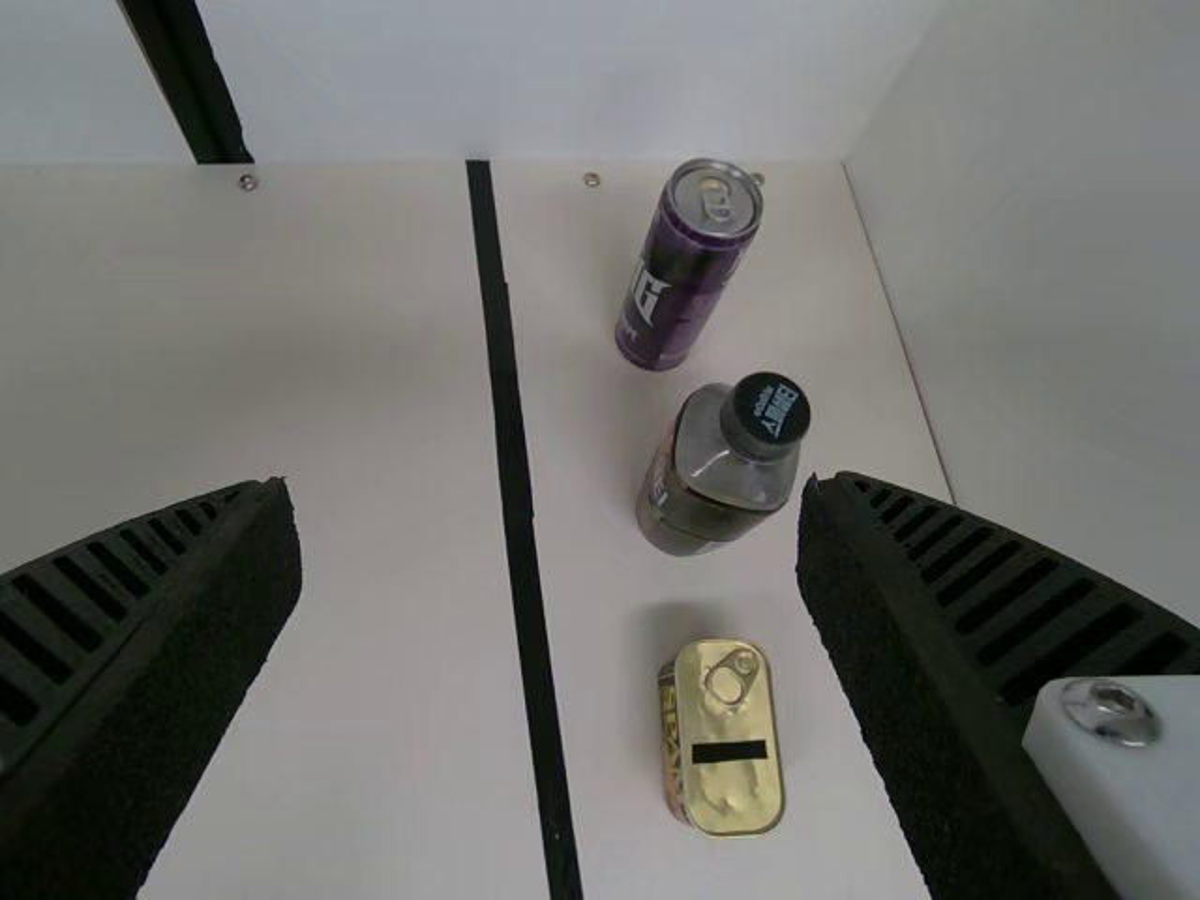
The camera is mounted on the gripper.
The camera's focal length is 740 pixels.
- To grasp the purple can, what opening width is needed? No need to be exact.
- 5 centimetres
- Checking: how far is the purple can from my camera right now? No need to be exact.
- 43 centimetres
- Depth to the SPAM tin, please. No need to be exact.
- 40 centimetres
